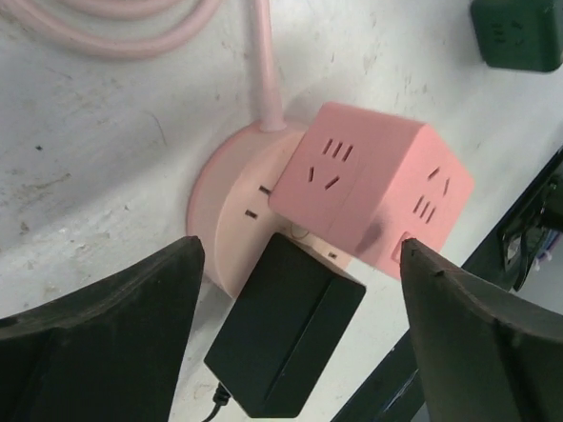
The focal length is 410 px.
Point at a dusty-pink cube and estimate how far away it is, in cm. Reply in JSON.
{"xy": [373, 188], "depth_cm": 15.8}
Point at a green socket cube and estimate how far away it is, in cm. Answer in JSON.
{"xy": [531, 3], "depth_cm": 26.3}
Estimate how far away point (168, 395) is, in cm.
11.6
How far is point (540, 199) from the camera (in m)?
0.477
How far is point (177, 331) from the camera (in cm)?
12.3
